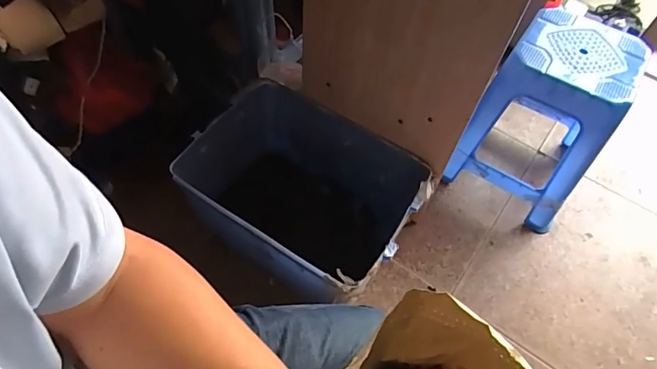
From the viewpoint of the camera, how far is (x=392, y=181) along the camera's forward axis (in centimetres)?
111.4

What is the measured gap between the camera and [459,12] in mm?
700

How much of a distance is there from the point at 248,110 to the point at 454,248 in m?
0.68

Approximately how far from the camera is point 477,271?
3.809ft

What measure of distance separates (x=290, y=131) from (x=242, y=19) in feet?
1.54

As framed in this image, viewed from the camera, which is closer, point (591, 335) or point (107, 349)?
point (107, 349)

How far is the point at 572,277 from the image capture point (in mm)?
1144

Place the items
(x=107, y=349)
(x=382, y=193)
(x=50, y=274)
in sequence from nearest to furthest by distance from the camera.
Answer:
(x=50, y=274)
(x=107, y=349)
(x=382, y=193)

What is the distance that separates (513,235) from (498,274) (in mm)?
131

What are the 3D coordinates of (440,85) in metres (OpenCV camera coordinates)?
(0.217, -0.193, 0.831)

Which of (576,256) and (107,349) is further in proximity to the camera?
(576,256)

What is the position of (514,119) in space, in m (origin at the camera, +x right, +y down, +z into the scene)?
(0.626, -0.220, 1.444)

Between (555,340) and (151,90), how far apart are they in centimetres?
122.0

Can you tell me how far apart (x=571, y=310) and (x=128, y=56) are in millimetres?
1290

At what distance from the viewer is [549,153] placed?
4.634ft

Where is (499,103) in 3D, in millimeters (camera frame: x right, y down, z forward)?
(419, -199, 1050)

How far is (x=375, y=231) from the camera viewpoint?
3.951 feet

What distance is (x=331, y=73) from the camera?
1016 millimetres

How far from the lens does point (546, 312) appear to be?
3.582ft

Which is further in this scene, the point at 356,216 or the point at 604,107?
the point at 356,216

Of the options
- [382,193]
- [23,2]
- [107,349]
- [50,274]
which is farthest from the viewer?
[382,193]

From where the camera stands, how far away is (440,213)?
4.117 ft

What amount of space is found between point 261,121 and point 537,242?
0.83m
